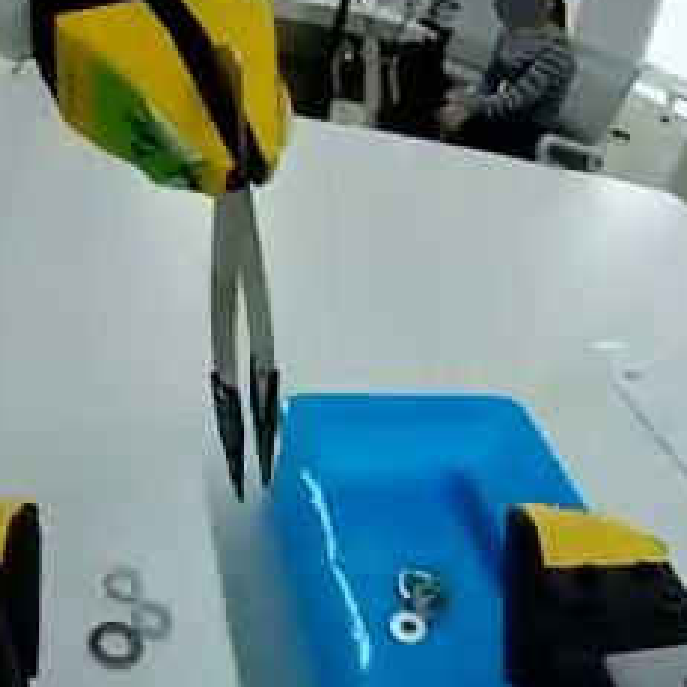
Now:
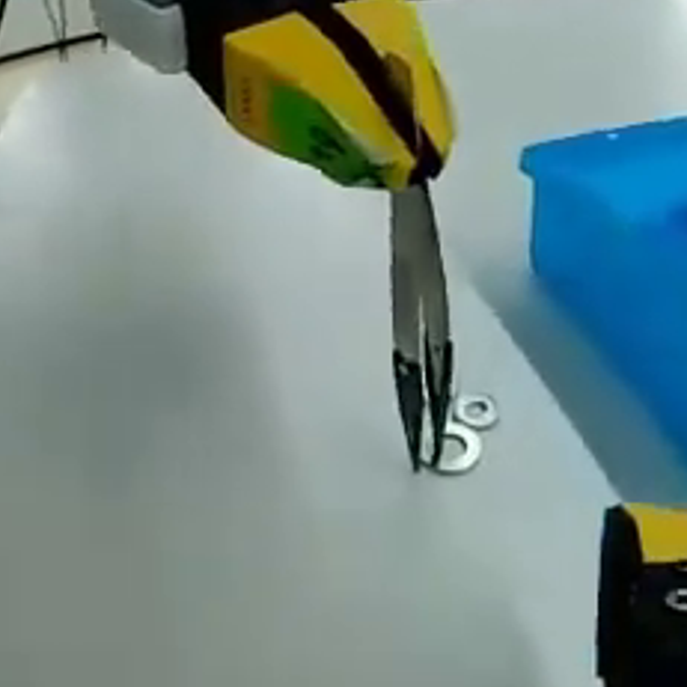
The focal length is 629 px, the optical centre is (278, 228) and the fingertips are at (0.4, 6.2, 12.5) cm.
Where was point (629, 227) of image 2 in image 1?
[362, 490]
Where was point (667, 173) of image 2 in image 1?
[439, 444]
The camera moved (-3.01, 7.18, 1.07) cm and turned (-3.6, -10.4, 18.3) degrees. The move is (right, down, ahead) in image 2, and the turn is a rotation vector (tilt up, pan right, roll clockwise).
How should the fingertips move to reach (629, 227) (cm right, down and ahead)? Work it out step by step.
Match in image 1: (362, 490)
Lens distortion: too large to triangulate
Depth by eye ≈ 17.9 cm
Right of the camera ≈ 11.2 cm
Down from the camera ≈ 0.0 cm
Offset = (right, down, depth) − fingertips = (11.2, 0.0, 17.9) − (0.4, 6.2, 12.5) = (10.8, -6.2, 5.4) cm
If I closed now, would that point be between the fingertips? no
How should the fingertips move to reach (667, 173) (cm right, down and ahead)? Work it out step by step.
Match in image 1: (439, 444)
Lens distortion: too large to triangulate
Depth by eye ≈ 25.3 cm
Right of the camera ≈ 18.2 cm
Down from the camera ≈ -2.5 cm
Offset = (right, down, depth) − fingertips = (18.2, -2.5, 25.3) − (0.4, 6.2, 12.5) = (17.8, -8.7, 12.8) cm
If I closed now, would that point be between the fingertips? no
